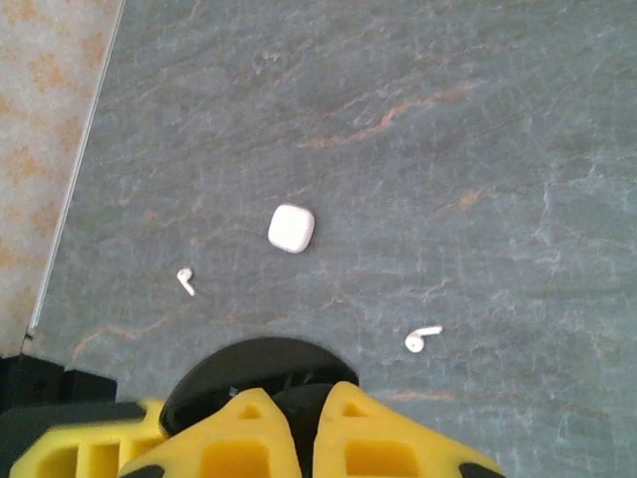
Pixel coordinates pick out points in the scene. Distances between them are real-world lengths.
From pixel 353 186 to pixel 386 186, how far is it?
3.3 cm

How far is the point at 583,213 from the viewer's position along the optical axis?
0.35 meters

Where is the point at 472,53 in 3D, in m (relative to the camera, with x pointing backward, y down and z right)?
(-0.413, -0.169, 0.140)

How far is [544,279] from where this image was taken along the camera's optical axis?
0.36 metres

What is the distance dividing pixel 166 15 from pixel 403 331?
0.52 metres

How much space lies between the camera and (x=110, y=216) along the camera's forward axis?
23.61 inches

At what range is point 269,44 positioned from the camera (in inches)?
20.49

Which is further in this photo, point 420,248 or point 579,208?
point 420,248

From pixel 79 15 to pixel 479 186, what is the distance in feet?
2.17

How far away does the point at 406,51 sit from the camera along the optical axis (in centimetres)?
44.3

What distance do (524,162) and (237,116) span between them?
315 mm

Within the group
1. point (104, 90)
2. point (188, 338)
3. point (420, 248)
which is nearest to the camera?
point (420, 248)

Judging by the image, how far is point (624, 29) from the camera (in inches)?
14.23

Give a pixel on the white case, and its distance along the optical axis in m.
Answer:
(291,228), 0.446 m

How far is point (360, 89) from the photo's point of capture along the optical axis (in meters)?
0.46

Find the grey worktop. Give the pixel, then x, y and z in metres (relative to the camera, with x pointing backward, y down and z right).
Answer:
(511, 143), at (-0.387, -0.081, 0.164)

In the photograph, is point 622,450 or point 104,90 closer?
point 622,450

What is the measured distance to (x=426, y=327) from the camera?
395mm

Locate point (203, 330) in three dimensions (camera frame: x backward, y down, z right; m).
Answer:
(-0.502, 0.103, -0.129)
